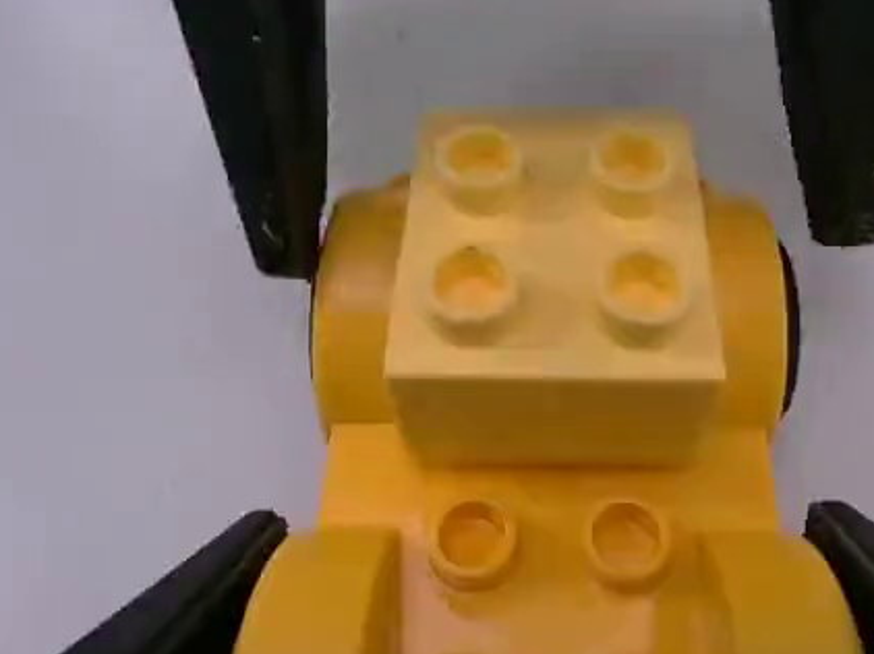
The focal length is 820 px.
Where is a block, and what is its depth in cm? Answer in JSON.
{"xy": [554, 338], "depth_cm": 8.0}
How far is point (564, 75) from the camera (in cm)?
16.6
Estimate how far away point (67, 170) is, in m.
0.153
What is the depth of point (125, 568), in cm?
10.7
